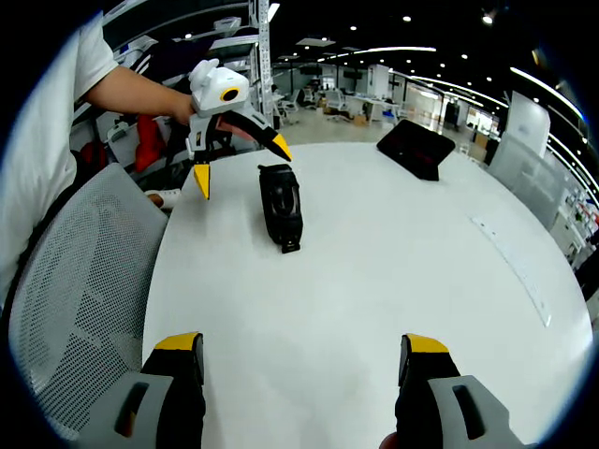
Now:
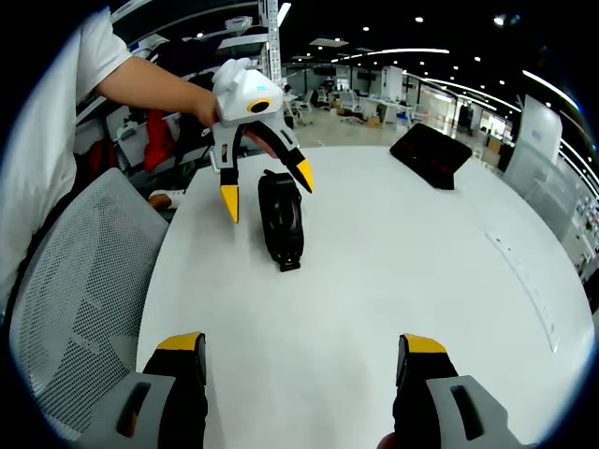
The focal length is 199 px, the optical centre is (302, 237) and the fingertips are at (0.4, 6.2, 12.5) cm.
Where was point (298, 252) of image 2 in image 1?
[298, 235]
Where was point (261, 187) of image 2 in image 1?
[263, 176]
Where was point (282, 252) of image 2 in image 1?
[282, 235]
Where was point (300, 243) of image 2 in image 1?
[300, 227]
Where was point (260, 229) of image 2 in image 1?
[259, 218]
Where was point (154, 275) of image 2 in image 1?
[156, 270]
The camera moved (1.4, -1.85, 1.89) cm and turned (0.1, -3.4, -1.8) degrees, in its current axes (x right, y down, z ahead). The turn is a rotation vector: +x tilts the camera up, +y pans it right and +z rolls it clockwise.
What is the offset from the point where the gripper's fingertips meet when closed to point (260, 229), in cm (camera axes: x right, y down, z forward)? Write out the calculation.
In image 1: (259, 218)
Lens distortion: small
Corrected for the turn = (259, 218) rotated by (-0.1, 3.4, 1.8) degrees = (272, 217)
Parallax in x = 272 − 260 = 12 px
Pixels from centre = 272 − 302 = -30 px
Depth = (focal length × move right − pixels from centre × move ahead) ÷ parallax = (199 × 1.4 − (-30) × 1.89) ÷ 12 = (278.6 − (-56.7)) ÷ 12 = 335.3 ÷ 12 = 27.9 cm
Right of the camera = (x − centre x) × depth ÷ focal length = (260 − 302) × 27.9 ÷ 199 = -5.9 cm
Down from the camera = (y − centre y) × depth ÷ focal length = (229 − 237) × 27.9 ÷ 199 = -1.1 cm
Offset = (right, down, depth) − fingertips = (-5.9, -1.1, 27.9) − (0.4, 6.2, 12.5) = (-6.3, -7.3, 15.4) cm
Between the fingers? no
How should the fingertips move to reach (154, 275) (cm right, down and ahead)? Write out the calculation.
In image 1: (156, 270)
Lens distortion: too large to triangulate
Estimated depth ≈ 22.5 cm
Right of the camera ≈ -21.2 cm
Down from the camera ≈ 5.4 cm
Offset = (right, down, depth) − fingertips = (-21.2, 5.4, 22.5) − (0.4, 6.2, 12.5) = (-21.6, -0.8, 10.0) cm
Between the fingers? no
